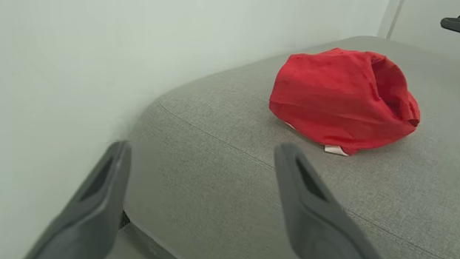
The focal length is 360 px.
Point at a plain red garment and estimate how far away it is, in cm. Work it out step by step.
Pixel: (340, 97)
Edge pixels: (279, 71), (417, 125)
Span in the image = √((417 − 279)² + (125 − 71)²) = 148 px
Actual span ≈ 18.4 cm
Distance = focal length × actual span ÷ span in the image = 360 × 18.4 ÷ 148 = 44.8 cm
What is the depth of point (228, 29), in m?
0.748
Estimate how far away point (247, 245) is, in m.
0.485
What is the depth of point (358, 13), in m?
1.348
